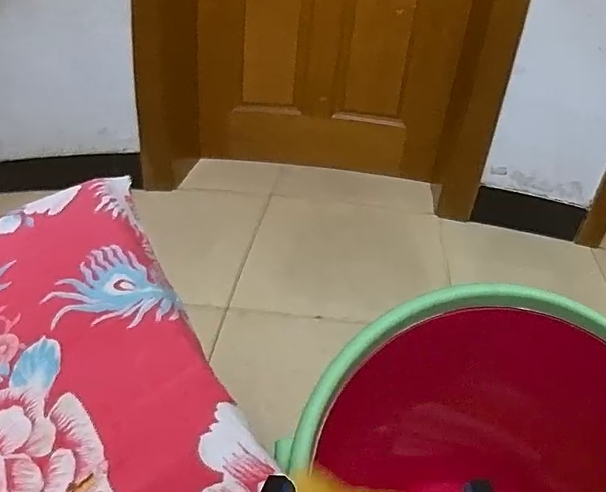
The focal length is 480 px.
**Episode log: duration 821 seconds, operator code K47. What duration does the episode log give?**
821 seconds

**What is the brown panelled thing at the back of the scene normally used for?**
Closing off a doorway

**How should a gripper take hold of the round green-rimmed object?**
Grip it firmly by the rim

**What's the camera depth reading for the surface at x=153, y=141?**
Roughly 1.35 m from the viewpoint.

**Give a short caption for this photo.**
Floral fabric and a round tub near a door

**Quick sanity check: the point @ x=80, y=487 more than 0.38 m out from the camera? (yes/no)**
No

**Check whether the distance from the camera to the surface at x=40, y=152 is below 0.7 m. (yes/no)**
No

